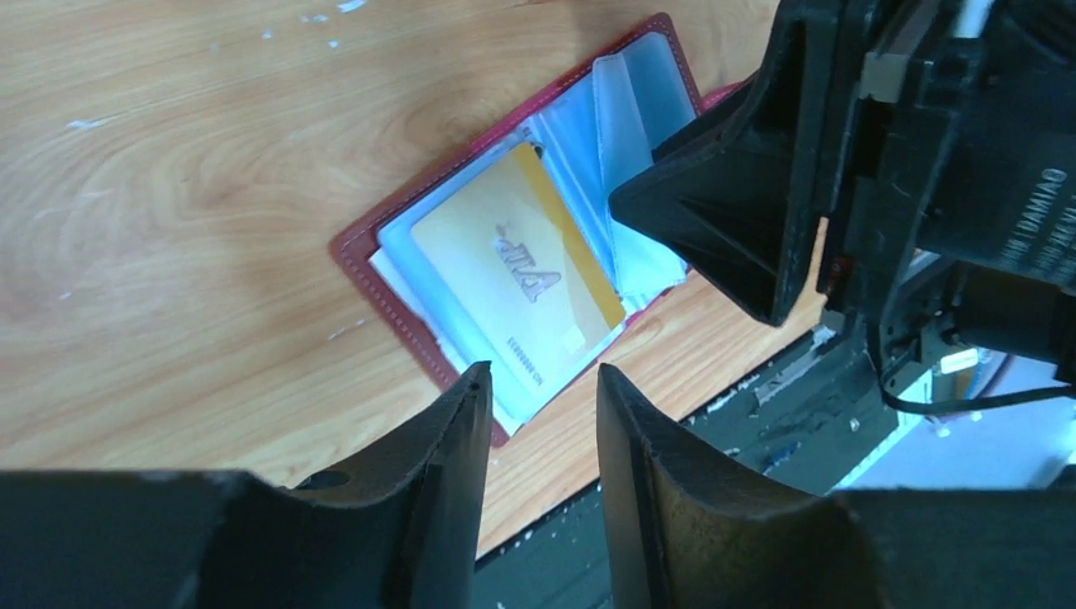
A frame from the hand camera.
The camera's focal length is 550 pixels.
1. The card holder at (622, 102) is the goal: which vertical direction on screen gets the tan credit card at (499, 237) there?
Up.
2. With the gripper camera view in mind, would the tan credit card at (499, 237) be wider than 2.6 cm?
Yes.
